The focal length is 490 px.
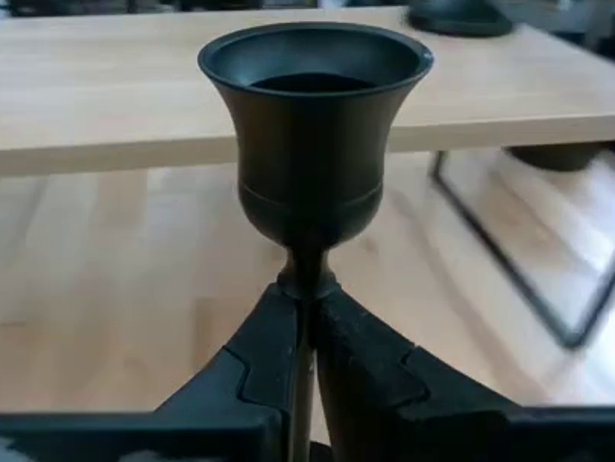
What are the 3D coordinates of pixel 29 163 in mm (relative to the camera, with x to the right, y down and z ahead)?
(-100, -24, 170)

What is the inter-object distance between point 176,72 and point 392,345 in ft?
0.65

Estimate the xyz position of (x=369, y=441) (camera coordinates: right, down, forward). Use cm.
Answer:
(0.9, 3.0, 7.1)

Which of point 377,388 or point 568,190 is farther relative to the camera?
point 568,190

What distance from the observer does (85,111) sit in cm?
19.4

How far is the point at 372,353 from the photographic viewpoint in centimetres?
7.5

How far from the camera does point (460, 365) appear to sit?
28.3cm

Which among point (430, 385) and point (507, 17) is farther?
point (507, 17)

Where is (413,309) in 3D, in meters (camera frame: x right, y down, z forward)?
(0.065, 0.049, 0.316)

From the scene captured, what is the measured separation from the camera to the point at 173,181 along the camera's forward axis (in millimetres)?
425

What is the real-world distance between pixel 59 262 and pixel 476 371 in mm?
277

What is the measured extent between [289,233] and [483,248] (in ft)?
1.00

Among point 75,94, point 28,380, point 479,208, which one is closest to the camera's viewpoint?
point 75,94

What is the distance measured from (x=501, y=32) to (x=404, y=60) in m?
0.23

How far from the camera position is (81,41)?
26.9cm

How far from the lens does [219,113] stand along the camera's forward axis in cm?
19.7

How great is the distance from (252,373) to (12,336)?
0.27m

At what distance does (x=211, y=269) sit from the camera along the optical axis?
33.7 cm

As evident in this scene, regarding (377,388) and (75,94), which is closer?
(377,388)

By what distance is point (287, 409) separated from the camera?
0.06 metres

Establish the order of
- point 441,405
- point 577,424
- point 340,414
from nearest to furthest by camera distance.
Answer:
1. point 577,424
2. point 441,405
3. point 340,414

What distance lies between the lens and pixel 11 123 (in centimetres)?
18.3

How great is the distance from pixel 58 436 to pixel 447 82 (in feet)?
0.76
